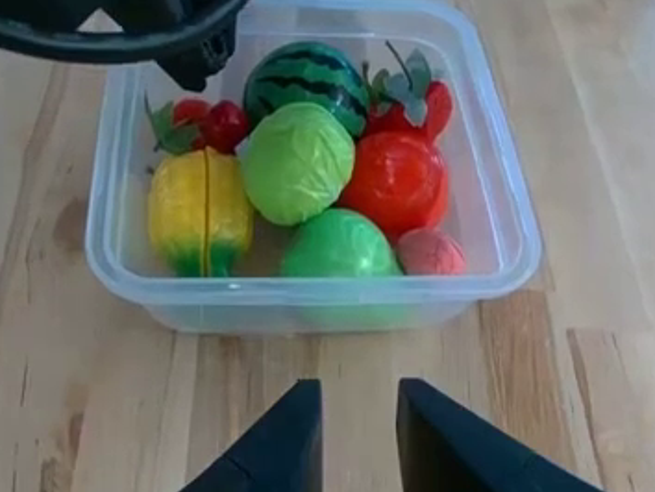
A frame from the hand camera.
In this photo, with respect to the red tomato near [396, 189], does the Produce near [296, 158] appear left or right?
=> left
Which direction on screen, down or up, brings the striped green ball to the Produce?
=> down
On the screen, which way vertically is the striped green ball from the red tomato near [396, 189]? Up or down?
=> up
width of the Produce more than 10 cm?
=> no
